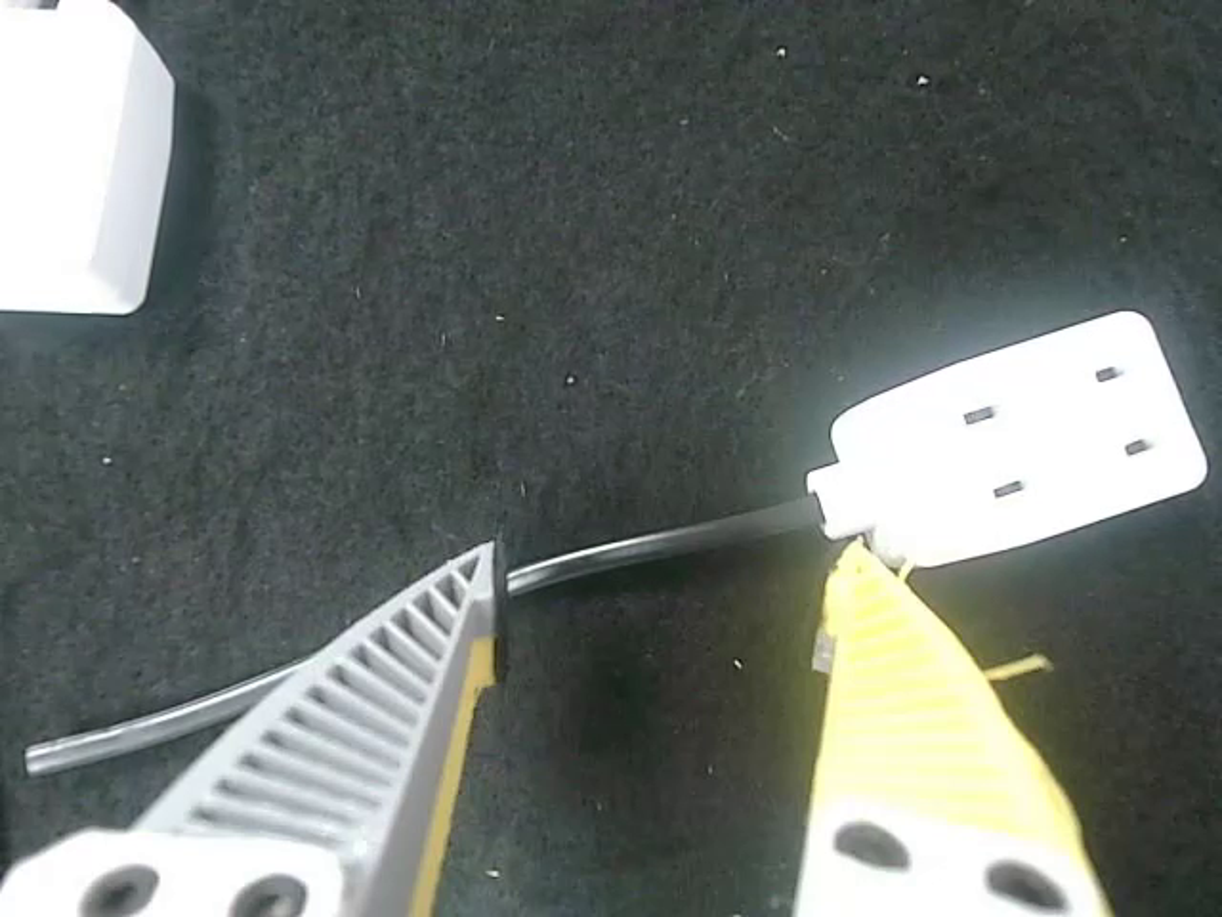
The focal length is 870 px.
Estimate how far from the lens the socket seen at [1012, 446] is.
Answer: It's 13.5 cm away.
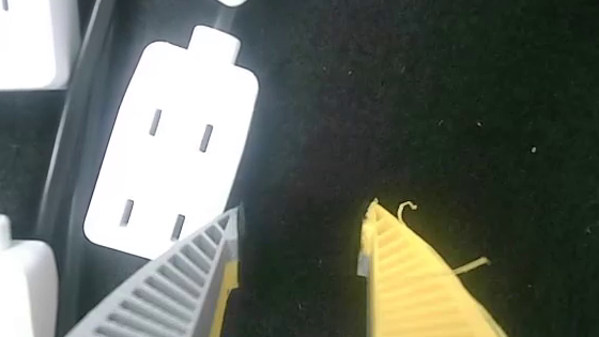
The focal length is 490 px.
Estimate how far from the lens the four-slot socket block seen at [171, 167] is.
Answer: It's 10.9 cm away.
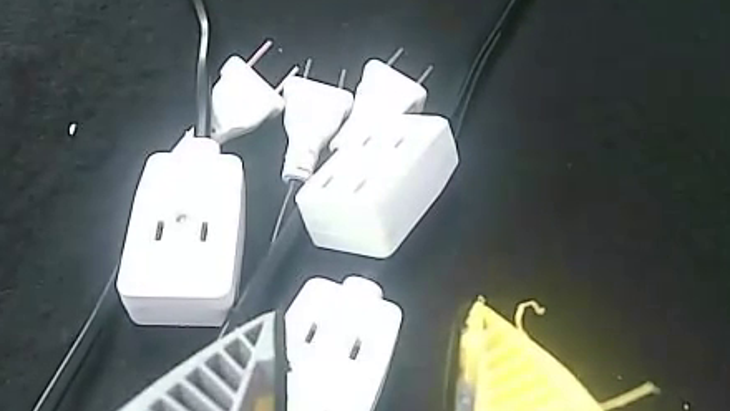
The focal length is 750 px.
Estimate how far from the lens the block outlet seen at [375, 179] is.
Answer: It's 20.9 cm away.
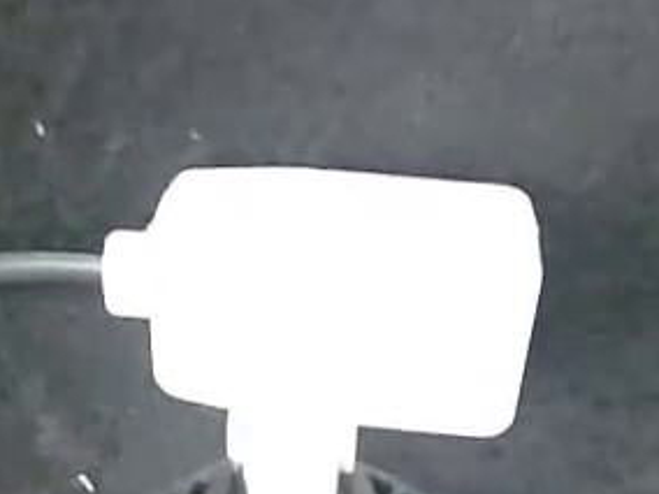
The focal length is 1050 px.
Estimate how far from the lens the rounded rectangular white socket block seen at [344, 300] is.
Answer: It's 12.5 cm away.
